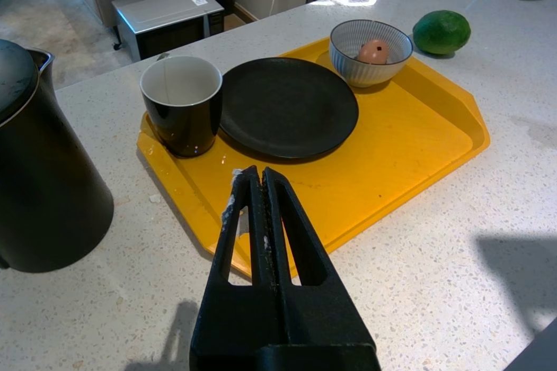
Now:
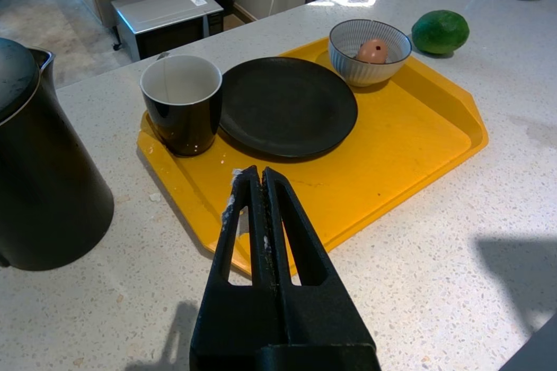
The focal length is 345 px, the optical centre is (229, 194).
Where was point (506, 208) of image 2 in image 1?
[508, 209]
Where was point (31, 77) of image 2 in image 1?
[30, 79]
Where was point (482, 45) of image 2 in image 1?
[484, 45]
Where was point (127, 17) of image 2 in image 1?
[127, 17]
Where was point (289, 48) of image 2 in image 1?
[290, 48]
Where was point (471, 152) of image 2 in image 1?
[472, 153]
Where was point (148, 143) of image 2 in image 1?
[148, 144]
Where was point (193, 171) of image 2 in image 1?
[193, 172]
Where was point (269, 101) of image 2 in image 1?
[269, 102]
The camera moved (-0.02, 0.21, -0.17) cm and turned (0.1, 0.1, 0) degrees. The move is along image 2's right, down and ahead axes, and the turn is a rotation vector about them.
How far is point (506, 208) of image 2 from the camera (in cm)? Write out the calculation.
In image 1: (508, 209)
Lens distortion: small
With the camera's turn undone = (508, 209) rotated by (-0.1, -0.1, 0) degrees = (507, 210)
Disparity in y = 210 - 208 = 2 px, too small to triangulate
Estimated depth ~ 41.5 cm
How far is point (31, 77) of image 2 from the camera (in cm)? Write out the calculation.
In image 1: (30, 79)
Lens distortion: small
With the camera's turn undone = (30, 79) rotated by (-0.1, -0.1, 0) degrees = (29, 80)
Disparity in y = 80 - 77 = 3 px, too small to triangulate
Estimated depth ~ 25.3 cm
